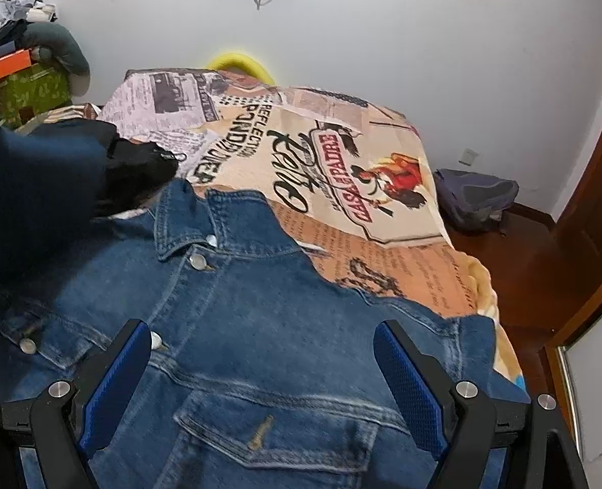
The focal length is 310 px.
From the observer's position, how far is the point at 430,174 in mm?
646

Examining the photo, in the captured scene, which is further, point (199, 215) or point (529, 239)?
point (529, 239)

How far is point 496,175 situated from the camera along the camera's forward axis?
1.525 m

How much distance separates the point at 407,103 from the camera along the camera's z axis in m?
1.333

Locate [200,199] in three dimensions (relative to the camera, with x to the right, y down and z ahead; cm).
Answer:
(-12.3, -5.6, 37.0)

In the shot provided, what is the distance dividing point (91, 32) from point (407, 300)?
1803 mm

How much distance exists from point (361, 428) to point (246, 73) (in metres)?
1.442

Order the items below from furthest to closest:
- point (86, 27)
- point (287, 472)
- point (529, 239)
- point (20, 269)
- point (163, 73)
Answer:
point (529, 239), point (86, 27), point (163, 73), point (20, 269), point (287, 472)

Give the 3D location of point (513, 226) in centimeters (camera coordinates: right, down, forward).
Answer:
(126.9, -10.3, 153.9)

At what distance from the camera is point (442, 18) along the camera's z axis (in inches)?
39.91

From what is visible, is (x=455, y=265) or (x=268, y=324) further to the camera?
(x=455, y=265)

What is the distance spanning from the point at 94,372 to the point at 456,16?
5.245ft

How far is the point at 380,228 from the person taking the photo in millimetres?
472

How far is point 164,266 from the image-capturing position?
0.291 metres

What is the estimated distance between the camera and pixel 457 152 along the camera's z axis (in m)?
1.472

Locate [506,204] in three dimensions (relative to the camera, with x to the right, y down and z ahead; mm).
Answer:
(1011, -186, 1279)

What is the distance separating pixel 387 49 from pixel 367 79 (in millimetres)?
179

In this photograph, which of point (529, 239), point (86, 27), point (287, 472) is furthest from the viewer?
point (529, 239)

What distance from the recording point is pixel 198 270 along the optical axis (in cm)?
29.4

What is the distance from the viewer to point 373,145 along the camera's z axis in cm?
63.7

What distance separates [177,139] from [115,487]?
56.8 cm

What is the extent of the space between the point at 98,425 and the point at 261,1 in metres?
1.472

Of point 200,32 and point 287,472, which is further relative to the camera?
point 200,32
